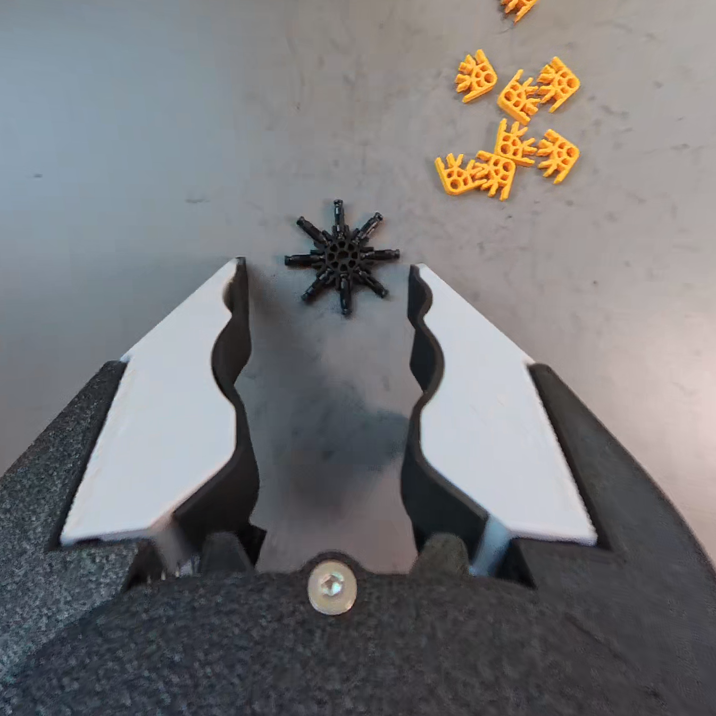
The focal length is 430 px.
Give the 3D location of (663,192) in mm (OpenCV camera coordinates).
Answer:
(115, -64, 163)

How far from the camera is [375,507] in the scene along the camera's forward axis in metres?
0.157

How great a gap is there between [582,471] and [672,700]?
1.15 inches

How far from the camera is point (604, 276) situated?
162mm

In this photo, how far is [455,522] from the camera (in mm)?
72

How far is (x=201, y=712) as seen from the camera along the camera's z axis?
0.149ft

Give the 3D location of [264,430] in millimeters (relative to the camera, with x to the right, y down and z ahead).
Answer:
(-33, 24, 153)

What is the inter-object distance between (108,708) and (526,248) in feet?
0.533

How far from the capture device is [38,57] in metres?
0.138

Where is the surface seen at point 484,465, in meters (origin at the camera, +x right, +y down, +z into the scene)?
(0.021, 0.017, 0.075)

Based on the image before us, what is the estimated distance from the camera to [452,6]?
0.501 feet

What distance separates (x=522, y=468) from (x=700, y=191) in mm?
159

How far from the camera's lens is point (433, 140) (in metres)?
0.154

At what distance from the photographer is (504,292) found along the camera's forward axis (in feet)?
0.522

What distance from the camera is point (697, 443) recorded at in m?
0.168
